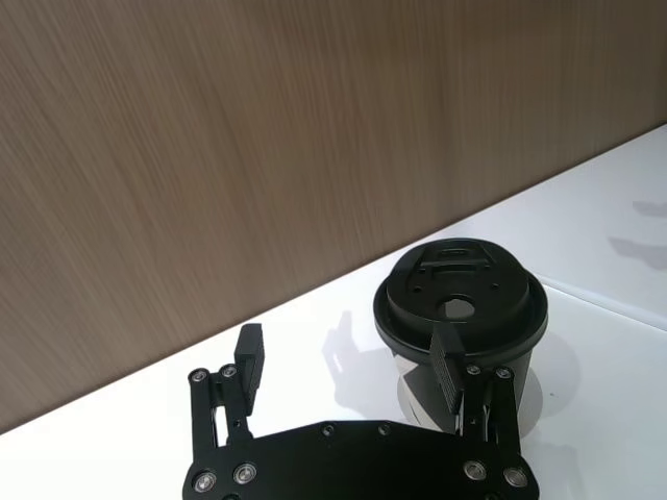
Is it pixel (29, 226) or pixel (261, 238) that's closer to the camera? -> Pixel (29, 226).
Tell me how far into the scene pixel (598, 60) sits, measured from the camera. Report lengths in inches. No need to be exact. -> 18 inches.
How far away from the viewer does pixel (389, 100) sit, in inches? No need to be exact. -> 14 inches.
Looking at this photo, is pixel (245, 23) or pixel (280, 380) farther from where the picture was taken? -> Pixel (280, 380).
